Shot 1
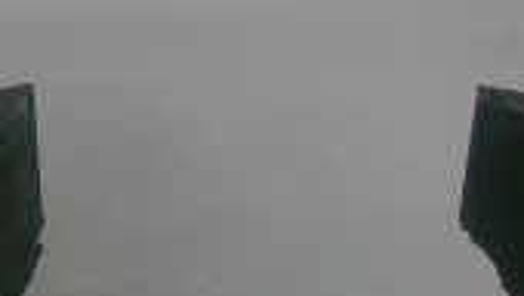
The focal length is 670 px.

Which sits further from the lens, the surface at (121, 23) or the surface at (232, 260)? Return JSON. {"estimate": "surface at (121, 23)"}
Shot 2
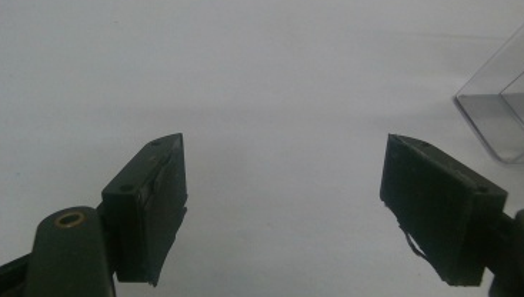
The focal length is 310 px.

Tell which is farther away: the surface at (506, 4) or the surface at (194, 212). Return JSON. {"estimate": "surface at (506, 4)"}
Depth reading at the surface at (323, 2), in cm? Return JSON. {"estimate_cm": 27.4}
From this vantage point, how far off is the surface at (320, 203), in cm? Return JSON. {"estimate_cm": 15.9}
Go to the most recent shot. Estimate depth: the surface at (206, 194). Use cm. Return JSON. {"estimate_cm": 14.9}
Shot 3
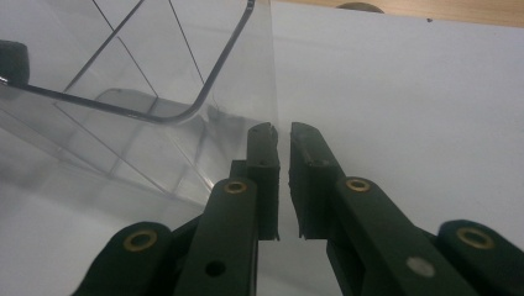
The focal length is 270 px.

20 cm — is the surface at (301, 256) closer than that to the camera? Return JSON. {"estimate": true}
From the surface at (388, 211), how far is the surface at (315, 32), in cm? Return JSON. {"estimate_cm": 17.3}
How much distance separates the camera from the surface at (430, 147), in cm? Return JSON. {"estimate_cm": 14.6}
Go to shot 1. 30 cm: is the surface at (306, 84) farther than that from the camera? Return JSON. {"estimate": false}
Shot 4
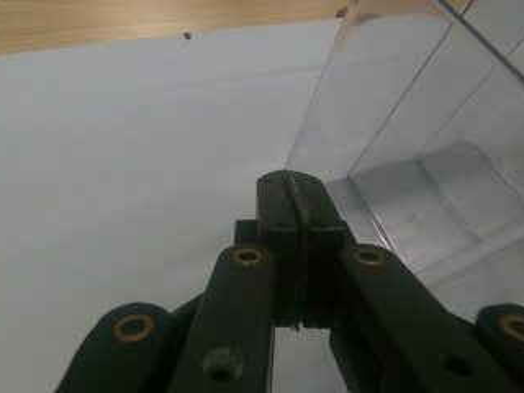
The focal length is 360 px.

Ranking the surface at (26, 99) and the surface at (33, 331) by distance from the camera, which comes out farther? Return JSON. {"estimate": "surface at (26, 99)"}
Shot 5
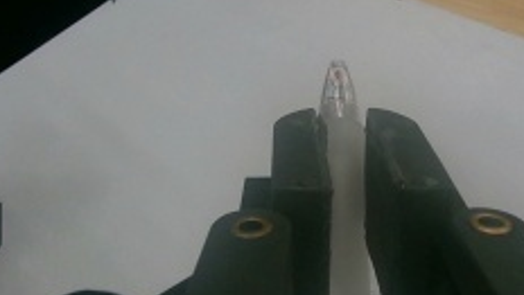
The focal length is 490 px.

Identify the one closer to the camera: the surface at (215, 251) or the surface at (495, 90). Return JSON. {"estimate": "surface at (215, 251)"}
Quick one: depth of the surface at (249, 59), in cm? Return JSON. {"estimate_cm": 34.6}
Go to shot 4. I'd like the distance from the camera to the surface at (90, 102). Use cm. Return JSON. {"estimate_cm": 16.6}
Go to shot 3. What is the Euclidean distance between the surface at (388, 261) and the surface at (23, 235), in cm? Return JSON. {"estimate_cm": 18.0}
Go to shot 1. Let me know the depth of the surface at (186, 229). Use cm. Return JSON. {"estimate_cm": 14.7}
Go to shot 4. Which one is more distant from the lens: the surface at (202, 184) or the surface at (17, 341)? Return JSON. {"estimate": "surface at (202, 184)"}
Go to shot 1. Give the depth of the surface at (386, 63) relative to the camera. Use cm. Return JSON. {"estimate_cm": 19.0}
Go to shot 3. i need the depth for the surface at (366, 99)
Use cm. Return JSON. {"estimate_cm": 16.6}
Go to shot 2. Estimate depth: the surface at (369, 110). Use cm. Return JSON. {"estimate_cm": 20.5}
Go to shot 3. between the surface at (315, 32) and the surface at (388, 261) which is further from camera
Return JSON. {"estimate": "surface at (315, 32)"}
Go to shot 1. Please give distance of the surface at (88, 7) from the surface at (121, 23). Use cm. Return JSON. {"estimate_cm": 1.0}
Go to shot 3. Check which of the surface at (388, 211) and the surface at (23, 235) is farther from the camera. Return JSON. {"estimate": "surface at (23, 235)"}
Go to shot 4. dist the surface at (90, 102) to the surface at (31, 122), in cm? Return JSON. {"estimate_cm": 2.7}
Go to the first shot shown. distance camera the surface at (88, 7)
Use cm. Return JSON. {"estimate_cm": 17.4}
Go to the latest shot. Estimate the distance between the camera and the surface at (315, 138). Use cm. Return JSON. {"estimate_cm": 9.6}
